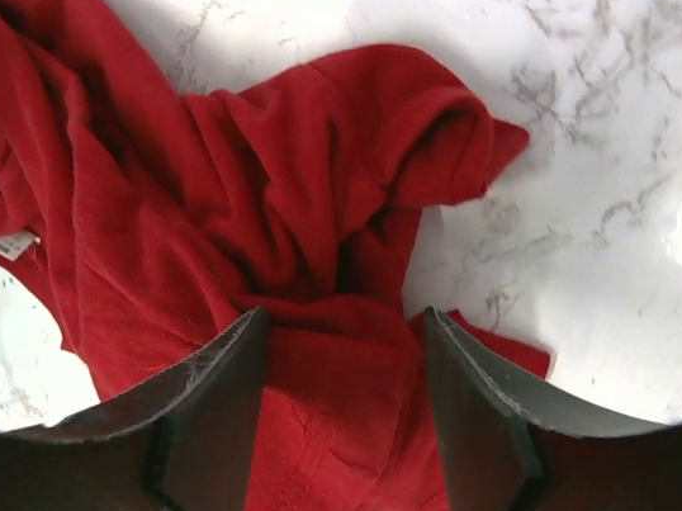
[request] Let me check the distance from the white neck label near (8,246) to pixel (593,254).
[a] 4.2 in
[b] 7.1 in
[c] 12.1 in
[d] 20.6 in
[reply] [c] 12.1 in
[request] What depth does the camera see the white neck label near (8,246) at?
[a] 11.5 in
[b] 5.5 in
[reply] [a] 11.5 in
[request] Need depth of pixel (516,84) from the camera.
[a] 3.5 in
[b] 5.9 in
[reply] [b] 5.9 in
[request] Is pixel (413,269) more than 10 in from where the picture was taken?
[a] Yes
[b] No
[reply] [b] No
[request] I need to know which is nearer the camera, pixel (593,254) or pixel (122,65).
[a] pixel (593,254)
[b] pixel (122,65)
[reply] [a] pixel (593,254)
[request] Find the depth of pixel (15,175).
[a] 5.8 in
[b] 10.0 in
[reply] [b] 10.0 in
